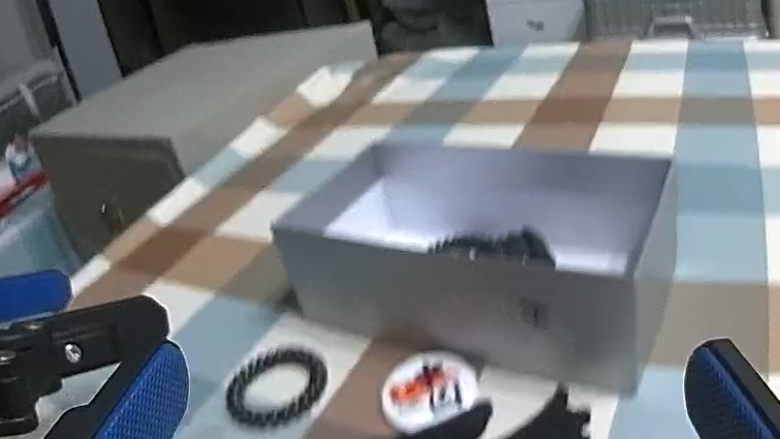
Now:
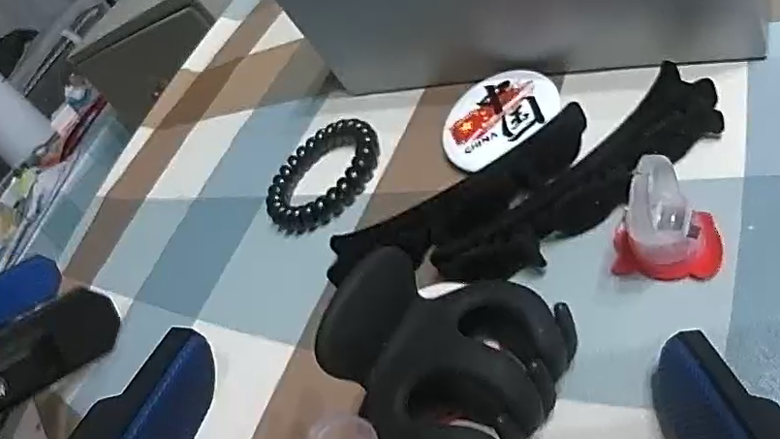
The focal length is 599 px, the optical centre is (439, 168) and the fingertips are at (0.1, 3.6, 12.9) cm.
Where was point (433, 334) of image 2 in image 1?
out of view
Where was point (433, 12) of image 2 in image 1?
[394, 294]
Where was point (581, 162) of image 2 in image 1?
out of view
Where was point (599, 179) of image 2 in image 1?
out of view
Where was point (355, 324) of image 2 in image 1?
out of view
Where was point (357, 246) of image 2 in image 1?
out of view
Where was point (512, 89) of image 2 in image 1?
[442, 372]
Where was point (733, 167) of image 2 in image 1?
out of view
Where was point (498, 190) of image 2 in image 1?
out of view
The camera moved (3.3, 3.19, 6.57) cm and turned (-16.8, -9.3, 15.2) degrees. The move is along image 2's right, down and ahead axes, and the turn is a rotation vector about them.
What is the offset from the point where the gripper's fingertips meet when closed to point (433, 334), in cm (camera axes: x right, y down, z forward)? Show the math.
Same point in image 1: out of view, so can't triangulate
Depth by eye ≈ 11.6 cm
Right of the camera = (x - centre x) · depth / focal length = (433 - 439) · 11.6 / 599 = -0.1 cm
Down from the camera = (y - centre y) · depth / focal length = (334 - 168) · 11.6 / 599 = 3.2 cm
From the fingertips = (right, down, depth) - fingertips = (-0.1, 3.2, 11.6) - (0.1, 3.6, 12.9) = (-0.2, -0.4, -1.3) cm
Would closing now pinch that exact spot? yes
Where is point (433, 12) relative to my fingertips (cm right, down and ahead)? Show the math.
Same point in image 1: (394, 294)
Lens distortion: too large to triangulate
Depth by eye ≈ 20.5 cm
Right of the camera ≈ -0.2 cm
Down from the camera ≈ -5.5 cm
From the fingertips = (right, down, depth) - fingertips = (-0.2, -5.5, 20.5) - (0.1, 3.6, 12.9) = (-0.3, -9.1, 7.6) cm
Would closing now pinch that exact spot? no
